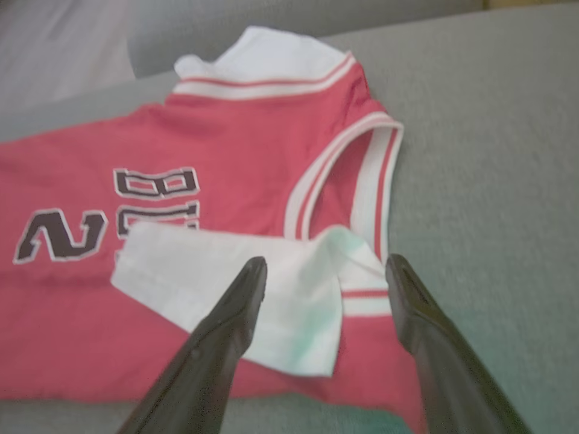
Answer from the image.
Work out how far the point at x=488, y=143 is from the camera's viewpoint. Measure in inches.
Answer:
Estimated at 7.2 inches.
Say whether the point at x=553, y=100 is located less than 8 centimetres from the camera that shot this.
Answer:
nope
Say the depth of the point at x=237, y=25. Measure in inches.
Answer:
Its depth is about 17.9 inches.
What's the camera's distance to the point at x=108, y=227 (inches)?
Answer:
Close to 8.9 inches.
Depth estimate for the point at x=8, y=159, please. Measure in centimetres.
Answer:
It's about 32.4 centimetres away.
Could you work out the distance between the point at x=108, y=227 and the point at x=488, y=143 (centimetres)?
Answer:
Looks like 26.6 centimetres.
